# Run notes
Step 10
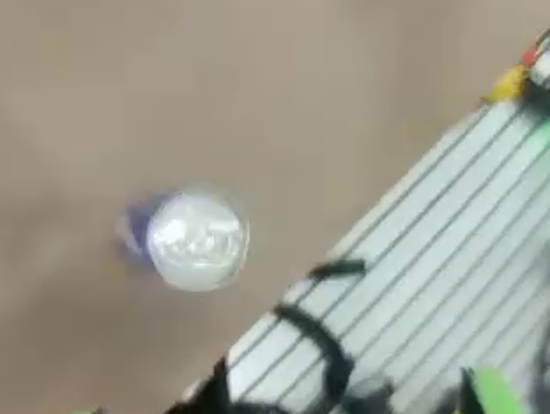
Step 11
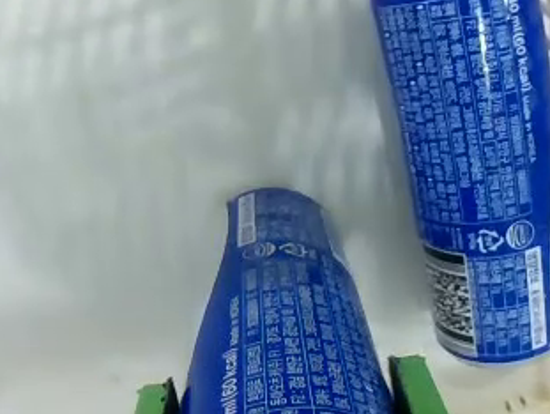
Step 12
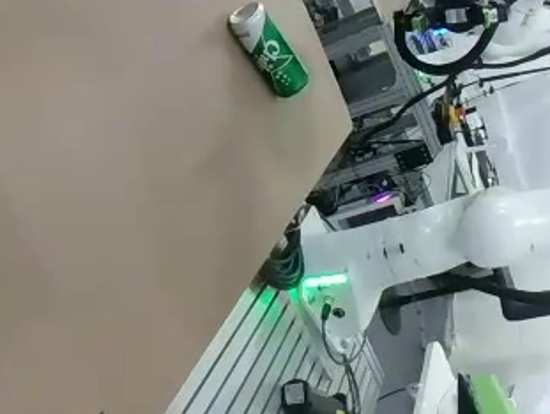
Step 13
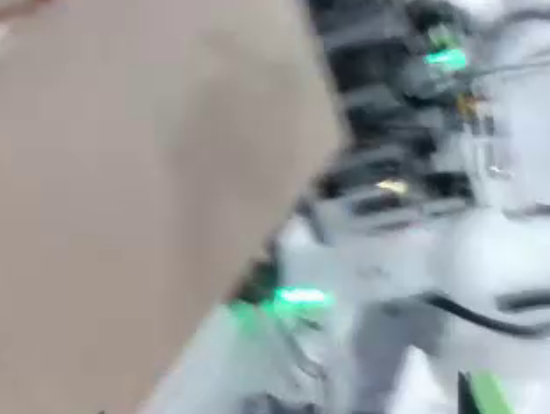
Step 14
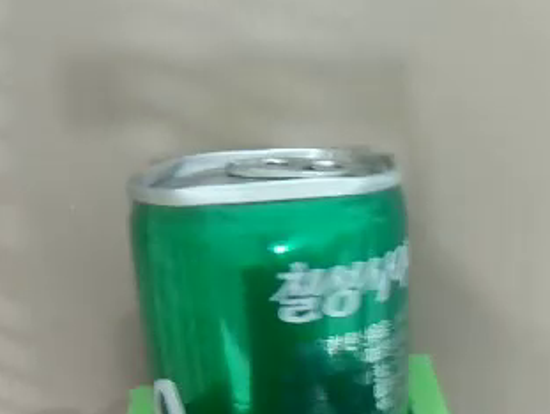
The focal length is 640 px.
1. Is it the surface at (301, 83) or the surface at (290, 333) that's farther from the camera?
The surface at (301, 83)
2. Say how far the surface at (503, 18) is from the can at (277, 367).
9.7 centimetres
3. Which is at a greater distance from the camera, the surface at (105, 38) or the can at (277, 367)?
The surface at (105, 38)
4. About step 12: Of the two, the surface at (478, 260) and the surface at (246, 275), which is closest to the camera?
The surface at (246, 275)
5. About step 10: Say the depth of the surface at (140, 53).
43.5 centimetres
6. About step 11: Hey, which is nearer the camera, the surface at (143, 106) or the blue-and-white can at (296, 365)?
The blue-and-white can at (296, 365)
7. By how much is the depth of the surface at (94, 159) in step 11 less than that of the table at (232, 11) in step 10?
23.3 centimetres
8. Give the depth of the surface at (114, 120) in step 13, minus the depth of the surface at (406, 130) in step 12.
-233.7 centimetres
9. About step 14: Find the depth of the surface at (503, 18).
14.1 centimetres
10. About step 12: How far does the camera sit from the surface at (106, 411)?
45.6 centimetres
